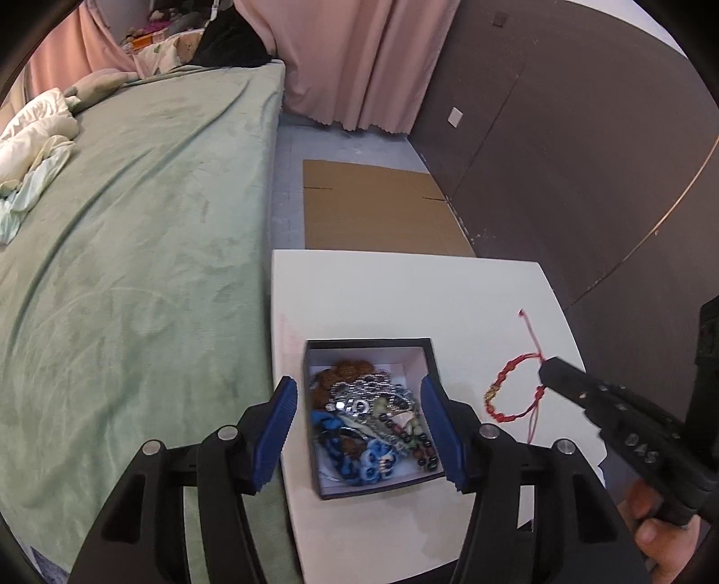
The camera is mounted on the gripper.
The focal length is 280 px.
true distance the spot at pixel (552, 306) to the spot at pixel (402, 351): 32 cm.
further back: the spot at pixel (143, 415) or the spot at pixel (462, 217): The spot at pixel (462, 217).
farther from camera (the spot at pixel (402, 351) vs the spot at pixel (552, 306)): The spot at pixel (552, 306).
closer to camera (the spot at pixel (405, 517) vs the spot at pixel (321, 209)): The spot at pixel (405, 517).
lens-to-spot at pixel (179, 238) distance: 29 cm.
